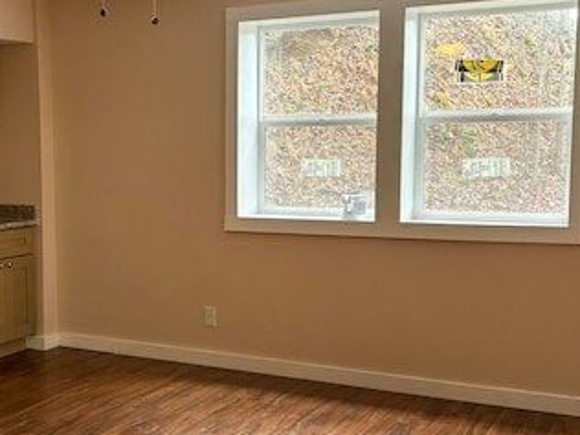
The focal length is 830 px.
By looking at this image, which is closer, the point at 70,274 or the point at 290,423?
the point at 290,423

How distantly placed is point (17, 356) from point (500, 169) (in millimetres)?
3288

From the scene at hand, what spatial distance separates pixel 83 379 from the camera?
491cm

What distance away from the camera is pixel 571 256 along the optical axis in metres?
4.42

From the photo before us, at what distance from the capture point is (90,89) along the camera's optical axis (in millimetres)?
5460

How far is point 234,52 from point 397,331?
6.29 feet

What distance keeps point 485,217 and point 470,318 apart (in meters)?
0.56

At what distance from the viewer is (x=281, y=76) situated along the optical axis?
5112 mm

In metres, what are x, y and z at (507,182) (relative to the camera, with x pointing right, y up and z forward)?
(1.16, 0.19, 4.63)

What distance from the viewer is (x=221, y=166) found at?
5.14 meters

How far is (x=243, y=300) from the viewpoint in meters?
5.19

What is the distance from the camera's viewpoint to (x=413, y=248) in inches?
186

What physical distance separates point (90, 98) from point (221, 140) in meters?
1.03

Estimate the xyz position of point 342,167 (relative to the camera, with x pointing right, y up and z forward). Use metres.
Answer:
(0.30, 0.29, 4.98)

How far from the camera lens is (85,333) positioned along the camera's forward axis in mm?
5653

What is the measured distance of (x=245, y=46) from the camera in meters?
5.08

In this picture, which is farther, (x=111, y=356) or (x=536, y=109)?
(x=111, y=356)

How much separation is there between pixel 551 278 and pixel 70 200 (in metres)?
3.11

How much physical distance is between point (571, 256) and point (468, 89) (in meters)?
1.04

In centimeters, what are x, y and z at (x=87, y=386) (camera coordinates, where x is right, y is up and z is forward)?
(-120, -100, 476)

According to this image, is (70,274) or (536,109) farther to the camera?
(70,274)
